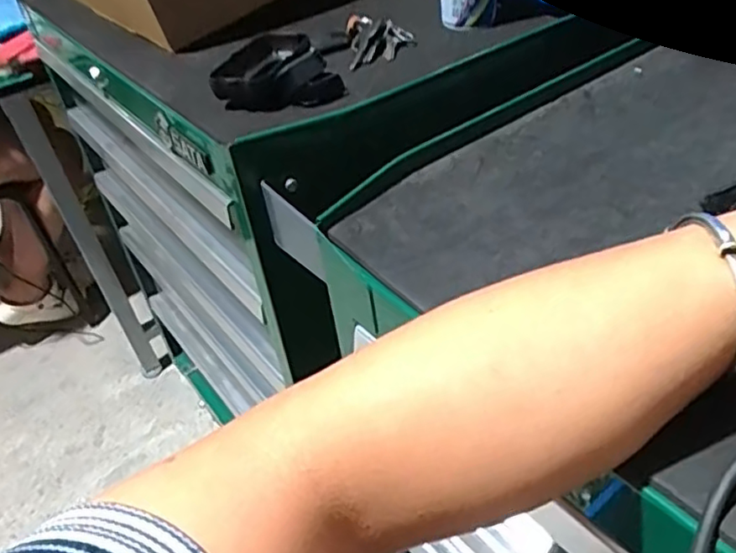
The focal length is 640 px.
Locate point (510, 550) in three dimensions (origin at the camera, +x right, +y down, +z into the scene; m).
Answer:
(0.081, 0.155, 0.365)

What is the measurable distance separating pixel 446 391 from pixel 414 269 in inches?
5.05

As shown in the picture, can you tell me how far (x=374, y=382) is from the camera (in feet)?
0.71

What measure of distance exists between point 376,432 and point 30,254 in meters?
1.60

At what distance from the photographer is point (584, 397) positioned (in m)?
0.21

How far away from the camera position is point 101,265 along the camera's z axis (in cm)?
142.9

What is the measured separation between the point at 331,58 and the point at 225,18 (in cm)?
17.4

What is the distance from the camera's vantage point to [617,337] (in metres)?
0.21

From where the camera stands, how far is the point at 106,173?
3.303 ft

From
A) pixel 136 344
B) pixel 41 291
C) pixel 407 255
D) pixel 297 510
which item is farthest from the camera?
pixel 41 291

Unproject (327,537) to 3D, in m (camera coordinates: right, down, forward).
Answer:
(-0.013, 0.084, 0.206)

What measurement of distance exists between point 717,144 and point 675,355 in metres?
0.25

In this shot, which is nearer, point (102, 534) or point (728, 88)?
point (102, 534)

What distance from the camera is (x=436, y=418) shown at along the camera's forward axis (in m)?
0.21

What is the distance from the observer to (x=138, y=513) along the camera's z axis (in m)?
0.19

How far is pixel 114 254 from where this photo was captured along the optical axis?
1428 mm

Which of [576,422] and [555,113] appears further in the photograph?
[555,113]

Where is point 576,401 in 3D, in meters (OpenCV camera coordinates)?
(0.068, 0.040, 0.209)

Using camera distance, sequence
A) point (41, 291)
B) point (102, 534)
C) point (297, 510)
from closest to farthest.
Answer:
point (102, 534) < point (297, 510) < point (41, 291)

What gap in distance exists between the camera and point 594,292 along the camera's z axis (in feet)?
0.73

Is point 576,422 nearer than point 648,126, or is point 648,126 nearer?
point 576,422

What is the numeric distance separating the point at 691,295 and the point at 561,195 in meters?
0.16

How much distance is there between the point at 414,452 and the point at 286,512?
0.146 feet
